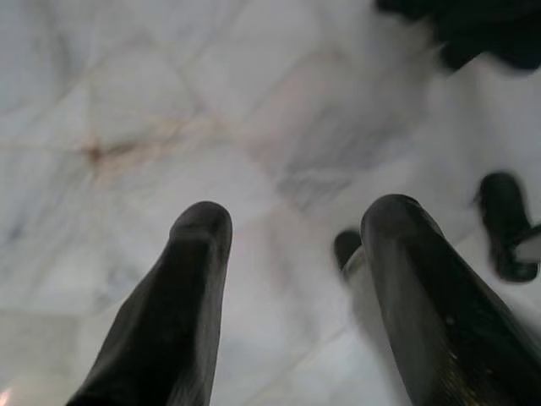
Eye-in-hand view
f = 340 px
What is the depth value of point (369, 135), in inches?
~23.4 inches
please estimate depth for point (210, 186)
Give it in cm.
~60.2 centimetres
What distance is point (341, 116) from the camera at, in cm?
~58.1 centimetres
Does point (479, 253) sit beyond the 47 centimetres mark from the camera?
yep
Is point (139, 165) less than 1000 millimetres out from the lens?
yep
